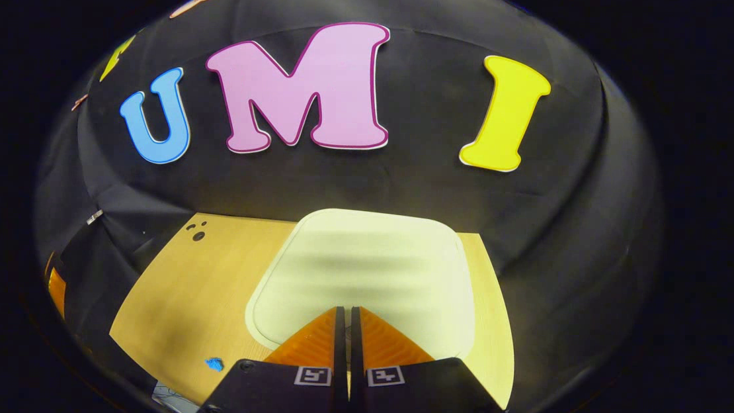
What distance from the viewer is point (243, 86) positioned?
0.284 meters

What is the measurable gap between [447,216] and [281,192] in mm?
439

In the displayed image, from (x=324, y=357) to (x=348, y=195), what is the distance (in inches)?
17.55

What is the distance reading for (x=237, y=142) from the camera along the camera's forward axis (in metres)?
0.382

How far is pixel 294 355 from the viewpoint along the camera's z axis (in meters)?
0.073

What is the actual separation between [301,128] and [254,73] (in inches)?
6.34

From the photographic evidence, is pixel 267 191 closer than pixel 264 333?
No

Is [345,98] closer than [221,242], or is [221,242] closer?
[345,98]

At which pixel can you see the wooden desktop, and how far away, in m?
[201, 292], 0.391 m

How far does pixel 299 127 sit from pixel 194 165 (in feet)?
1.130

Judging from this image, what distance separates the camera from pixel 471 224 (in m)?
0.558

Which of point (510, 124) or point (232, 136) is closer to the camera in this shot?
point (510, 124)

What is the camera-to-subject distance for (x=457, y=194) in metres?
0.473

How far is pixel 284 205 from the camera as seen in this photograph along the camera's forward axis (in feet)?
1.843

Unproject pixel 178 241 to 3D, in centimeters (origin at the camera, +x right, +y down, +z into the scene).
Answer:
(-69.1, 13.3, 54.5)

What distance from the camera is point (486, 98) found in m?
0.288

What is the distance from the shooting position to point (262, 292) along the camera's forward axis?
0.163 m

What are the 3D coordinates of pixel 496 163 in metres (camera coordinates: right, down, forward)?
(0.280, -0.108, 0.389)
